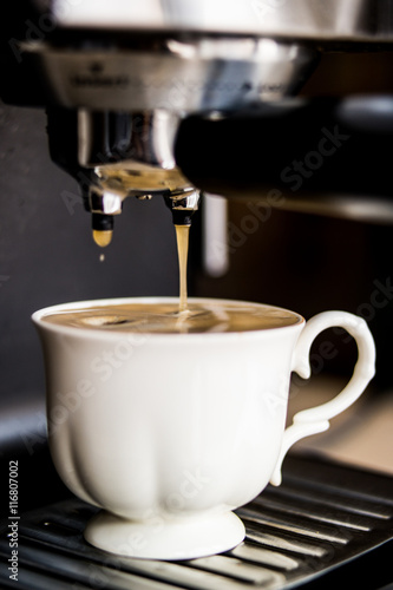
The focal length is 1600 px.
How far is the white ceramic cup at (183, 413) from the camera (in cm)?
47.9
